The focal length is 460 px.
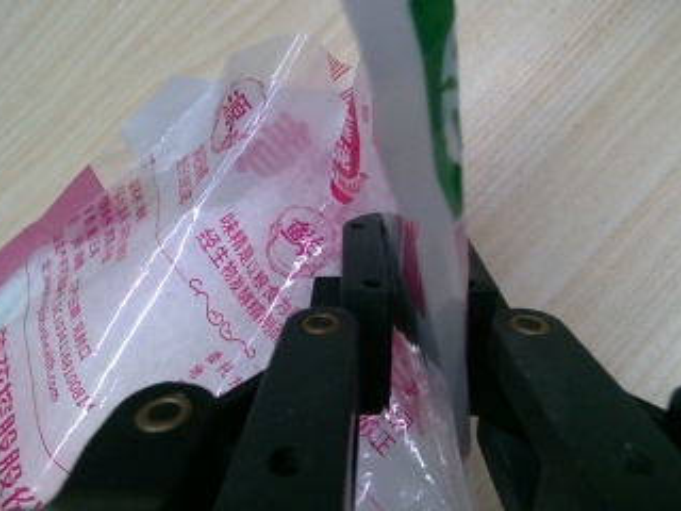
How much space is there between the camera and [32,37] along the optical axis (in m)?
0.209

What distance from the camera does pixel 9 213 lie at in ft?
0.591

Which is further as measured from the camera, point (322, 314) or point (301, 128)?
point (301, 128)

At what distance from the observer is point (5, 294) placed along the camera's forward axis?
139 millimetres

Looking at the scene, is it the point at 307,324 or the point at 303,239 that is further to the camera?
the point at 303,239

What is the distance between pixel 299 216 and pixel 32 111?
0.146m

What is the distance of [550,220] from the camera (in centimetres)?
12.4

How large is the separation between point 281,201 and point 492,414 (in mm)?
75

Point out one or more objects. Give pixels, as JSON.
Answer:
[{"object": "bag", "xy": [181, 277]}]

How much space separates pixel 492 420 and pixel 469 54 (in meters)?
0.120

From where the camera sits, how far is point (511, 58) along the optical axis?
0.142 metres

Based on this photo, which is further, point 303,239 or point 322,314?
point 303,239

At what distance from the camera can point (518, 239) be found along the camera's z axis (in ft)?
0.410

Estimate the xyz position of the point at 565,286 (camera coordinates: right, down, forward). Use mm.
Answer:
(59, 8, 118)

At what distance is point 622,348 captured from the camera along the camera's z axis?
110 mm

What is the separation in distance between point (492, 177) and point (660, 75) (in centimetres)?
5.7

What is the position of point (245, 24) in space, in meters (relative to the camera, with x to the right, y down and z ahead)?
(-0.036, -0.088, 0.177)

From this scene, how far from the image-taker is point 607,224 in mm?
120
